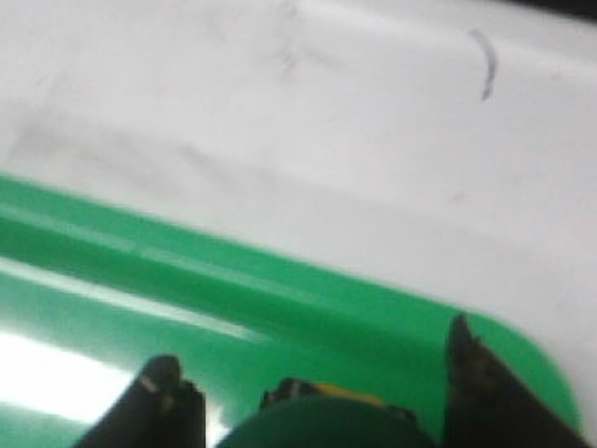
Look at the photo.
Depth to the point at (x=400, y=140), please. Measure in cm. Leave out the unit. 28.5
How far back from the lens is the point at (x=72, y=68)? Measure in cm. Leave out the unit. 28.8
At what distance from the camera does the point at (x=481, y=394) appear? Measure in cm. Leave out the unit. 9.7
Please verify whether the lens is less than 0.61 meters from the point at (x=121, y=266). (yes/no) Yes
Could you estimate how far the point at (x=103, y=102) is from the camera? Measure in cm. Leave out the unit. 28.5
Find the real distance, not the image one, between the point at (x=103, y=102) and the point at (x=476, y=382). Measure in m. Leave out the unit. 0.215
